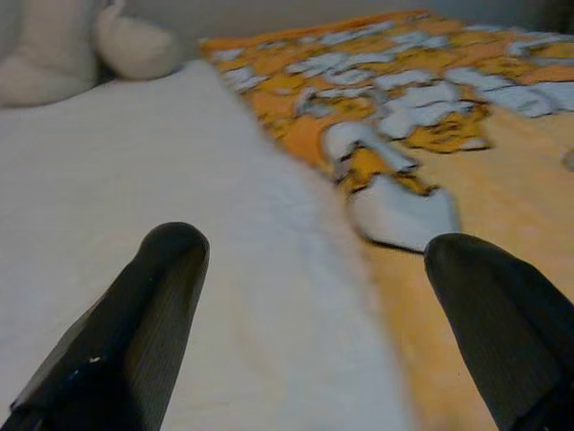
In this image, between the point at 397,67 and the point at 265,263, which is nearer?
the point at 265,263

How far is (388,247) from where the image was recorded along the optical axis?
32.1cm

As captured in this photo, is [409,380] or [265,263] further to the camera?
[265,263]

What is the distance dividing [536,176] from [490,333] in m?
0.404

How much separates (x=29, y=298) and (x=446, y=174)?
1.506 ft

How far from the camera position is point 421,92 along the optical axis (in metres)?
0.642

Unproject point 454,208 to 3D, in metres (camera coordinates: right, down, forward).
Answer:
(0.165, -0.008, 0.366)

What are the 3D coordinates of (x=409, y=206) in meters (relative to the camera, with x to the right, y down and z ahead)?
(0.116, -0.011, 0.356)

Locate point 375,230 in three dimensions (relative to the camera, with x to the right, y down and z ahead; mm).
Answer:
(78, 12, 335)

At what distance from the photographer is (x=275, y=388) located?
264mm

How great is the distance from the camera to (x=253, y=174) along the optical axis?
0.507m

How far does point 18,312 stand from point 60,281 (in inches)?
1.73

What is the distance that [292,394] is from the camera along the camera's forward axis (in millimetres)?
259

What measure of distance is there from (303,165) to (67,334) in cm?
45.9

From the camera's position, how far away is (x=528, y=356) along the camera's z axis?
6.4 cm

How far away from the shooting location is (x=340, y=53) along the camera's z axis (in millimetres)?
935

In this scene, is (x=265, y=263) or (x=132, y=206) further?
(x=132, y=206)

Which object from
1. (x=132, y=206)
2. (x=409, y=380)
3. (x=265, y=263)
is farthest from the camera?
(x=132, y=206)

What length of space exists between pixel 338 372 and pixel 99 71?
1.029 metres

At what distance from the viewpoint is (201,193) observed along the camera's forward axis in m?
0.484

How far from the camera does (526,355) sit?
0.065 meters

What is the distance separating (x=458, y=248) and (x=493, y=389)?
3.2 cm

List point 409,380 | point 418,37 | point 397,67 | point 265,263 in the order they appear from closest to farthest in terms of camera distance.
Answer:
point 409,380 < point 265,263 < point 397,67 < point 418,37
